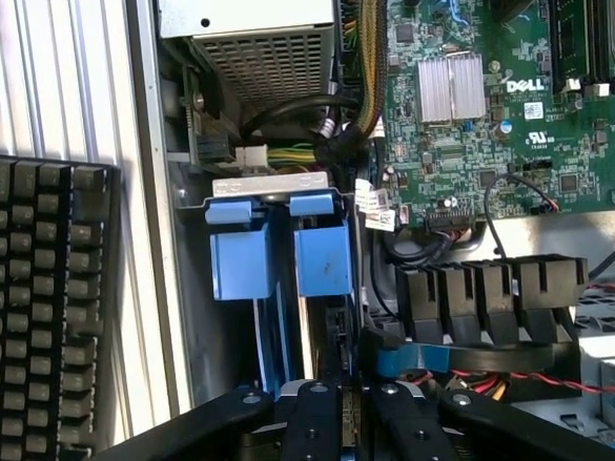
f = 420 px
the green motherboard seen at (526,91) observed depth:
29.0 cm
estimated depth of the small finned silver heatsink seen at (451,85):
28.3 cm
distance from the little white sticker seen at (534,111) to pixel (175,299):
27.6 cm
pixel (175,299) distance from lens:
14.9 cm
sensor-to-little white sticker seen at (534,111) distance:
29.1 cm
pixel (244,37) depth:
15.1 cm
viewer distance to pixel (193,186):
16.9 cm
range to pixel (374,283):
30.0 cm
